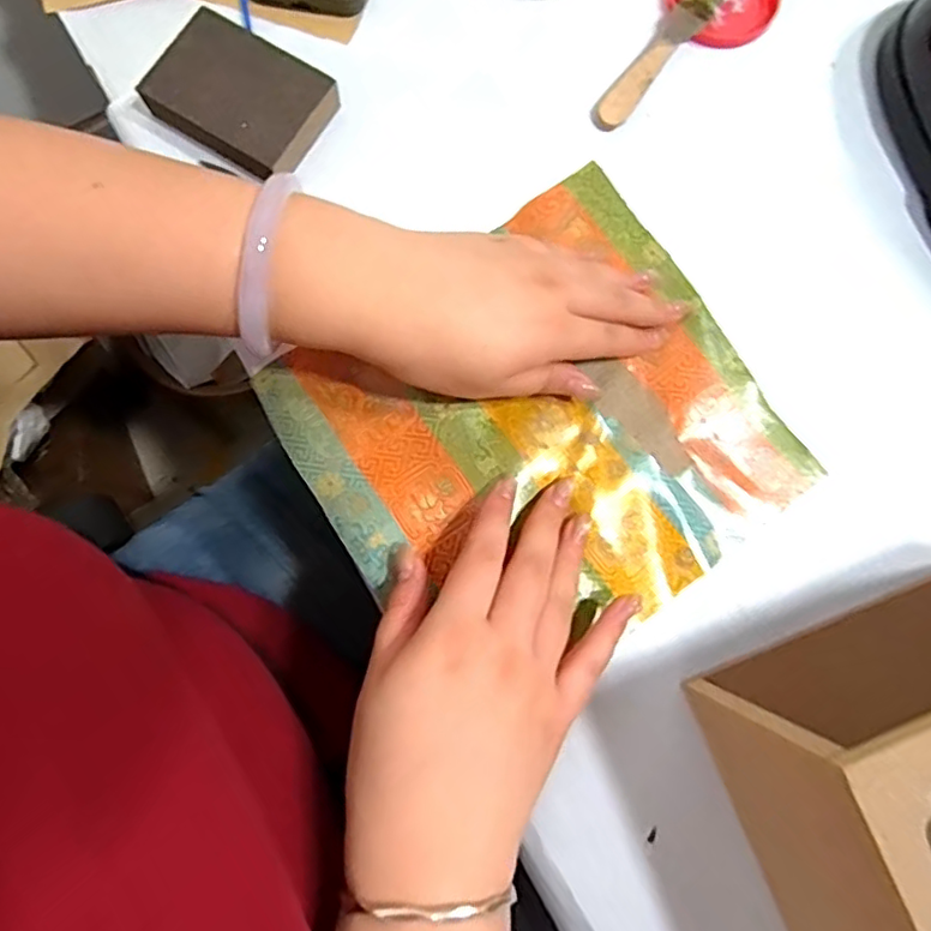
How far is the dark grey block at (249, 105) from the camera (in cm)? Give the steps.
Edges: (165, 49), (316, 142)
Actual span ≈ 10.7 cm
Span in pixels = √((316 - 165)² + (142 - 49)²) = 177 px
Focal length ≈ 680 px
Depth = focal length · actual span / span in pixels = 680 · 10.7 / 177 = 41.1 cm
